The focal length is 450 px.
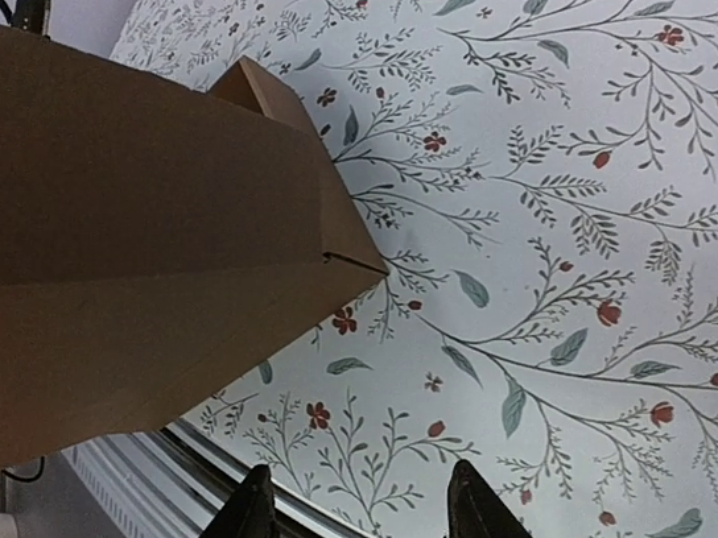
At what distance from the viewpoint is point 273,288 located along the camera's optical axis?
0.645 ft

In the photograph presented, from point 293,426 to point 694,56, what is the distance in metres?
0.335

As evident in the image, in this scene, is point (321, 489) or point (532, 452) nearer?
point (532, 452)

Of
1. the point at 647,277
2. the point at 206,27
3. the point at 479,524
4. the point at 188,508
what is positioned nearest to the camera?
the point at 479,524

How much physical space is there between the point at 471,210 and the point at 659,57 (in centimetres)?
14.5

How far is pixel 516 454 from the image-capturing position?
20.5 cm

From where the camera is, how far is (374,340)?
10.34 inches

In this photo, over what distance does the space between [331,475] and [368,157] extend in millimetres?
205

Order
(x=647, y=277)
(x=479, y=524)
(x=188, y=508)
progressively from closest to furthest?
1. (x=479, y=524)
2. (x=647, y=277)
3. (x=188, y=508)

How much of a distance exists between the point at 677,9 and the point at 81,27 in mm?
873

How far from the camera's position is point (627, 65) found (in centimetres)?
20.5

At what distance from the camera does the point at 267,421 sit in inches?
11.60

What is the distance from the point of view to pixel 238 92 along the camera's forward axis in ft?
1.006

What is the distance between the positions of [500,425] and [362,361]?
0.090 m

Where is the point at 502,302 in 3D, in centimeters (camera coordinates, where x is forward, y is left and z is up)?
(22.6, -7.4, -1.8)

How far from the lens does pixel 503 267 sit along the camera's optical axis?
22.9 centimetres

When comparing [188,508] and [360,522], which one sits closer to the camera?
[360,522]

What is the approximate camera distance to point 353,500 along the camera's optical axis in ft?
0.814

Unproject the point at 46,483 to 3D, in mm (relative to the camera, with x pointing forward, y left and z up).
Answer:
(494, 451, -317)

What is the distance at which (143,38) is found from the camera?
22.62 inches

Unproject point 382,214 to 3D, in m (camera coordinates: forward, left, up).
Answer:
(0.277, -0.014, 0.034)

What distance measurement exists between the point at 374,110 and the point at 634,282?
0.657 ft

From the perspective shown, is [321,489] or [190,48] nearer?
[321,489]
